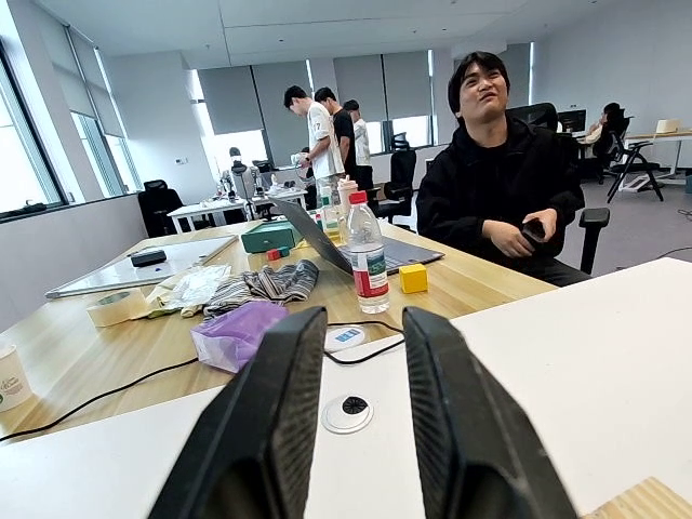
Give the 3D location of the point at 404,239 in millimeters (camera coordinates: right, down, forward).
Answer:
(156, -152, 1072)

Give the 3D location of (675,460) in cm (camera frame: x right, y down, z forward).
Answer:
(26.6, 14.6, 26.7)

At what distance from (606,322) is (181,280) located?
2.899 feet

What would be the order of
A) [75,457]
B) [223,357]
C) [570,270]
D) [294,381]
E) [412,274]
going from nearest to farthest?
[294,381] → [75,457] → [223,357] → [412,274] → [570,270]

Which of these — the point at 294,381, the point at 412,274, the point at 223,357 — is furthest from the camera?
the point at 412,274

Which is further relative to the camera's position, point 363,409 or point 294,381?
point 363,409

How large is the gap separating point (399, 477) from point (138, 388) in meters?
0.426

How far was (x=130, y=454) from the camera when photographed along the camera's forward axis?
1.174 ft

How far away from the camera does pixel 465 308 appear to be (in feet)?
1.945

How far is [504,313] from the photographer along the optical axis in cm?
52.5

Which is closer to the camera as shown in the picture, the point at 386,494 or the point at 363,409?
the point at 386,494

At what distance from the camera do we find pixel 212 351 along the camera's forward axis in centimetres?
49.8

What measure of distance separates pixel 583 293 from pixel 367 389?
411 millimetres

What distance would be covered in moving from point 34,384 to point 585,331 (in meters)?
0.876

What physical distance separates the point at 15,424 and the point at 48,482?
0.203m

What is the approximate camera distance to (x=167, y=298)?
31.58 inches

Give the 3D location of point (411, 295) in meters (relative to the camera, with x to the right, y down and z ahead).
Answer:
(0.111, 0.021, 0.674)

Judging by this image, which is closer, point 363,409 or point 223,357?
point 363,409

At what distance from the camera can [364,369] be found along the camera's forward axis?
44.3 centimetres

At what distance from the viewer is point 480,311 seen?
0.539 m

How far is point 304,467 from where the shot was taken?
0.232ft

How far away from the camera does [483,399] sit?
0.061 metres

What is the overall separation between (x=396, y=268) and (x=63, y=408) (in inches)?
26.11
